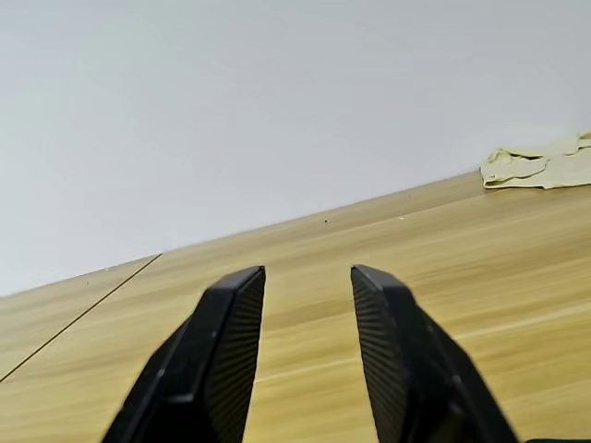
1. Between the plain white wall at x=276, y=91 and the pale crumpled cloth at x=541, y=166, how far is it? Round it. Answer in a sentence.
The actual distance between the pale crumpled cloth at x=541, y=166 and the plain white wall at x=276, y=91 is close to 51cm.
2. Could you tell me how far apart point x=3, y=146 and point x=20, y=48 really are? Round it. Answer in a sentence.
The distance of point x=3, y=146 from point x=20, y=48 is about 20cm.
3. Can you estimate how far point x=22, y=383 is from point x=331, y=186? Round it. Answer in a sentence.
The estimated distance from point x=22, y=383 to point x=331, y=186 is 57cm.
